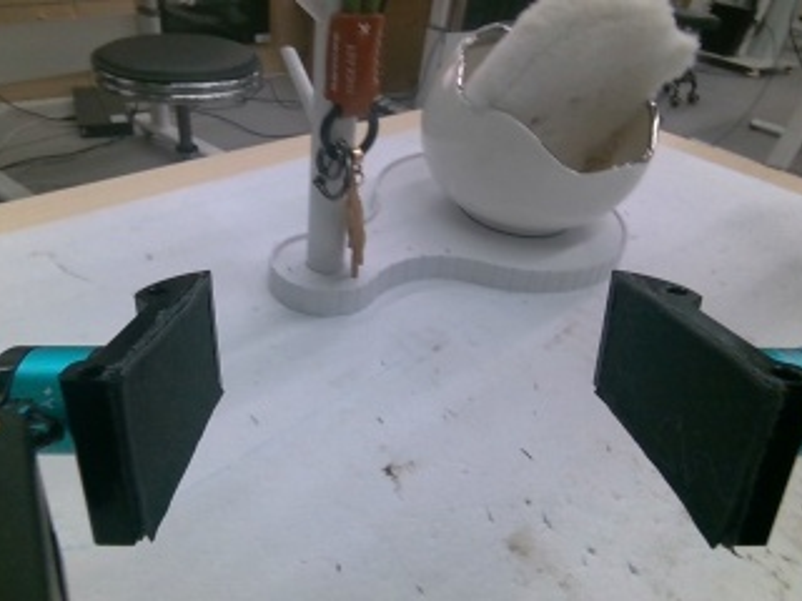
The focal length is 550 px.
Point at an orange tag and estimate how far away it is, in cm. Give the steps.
Pixel: (354, 31)
Edge pixels: (327, 64), (377, 66)
Span in the image = √((377 - 327)² + (66 - 64)²) = 50 px
True span ≈ 2.0 cm
Depth = focal length · true span / span in the image = 550 · 2.0 / 50 = 22.0 cm
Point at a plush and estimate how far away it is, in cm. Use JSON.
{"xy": [587, 56], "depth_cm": 26.0}
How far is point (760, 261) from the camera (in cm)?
36.7
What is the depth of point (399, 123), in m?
0.508
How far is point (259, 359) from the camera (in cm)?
24.5
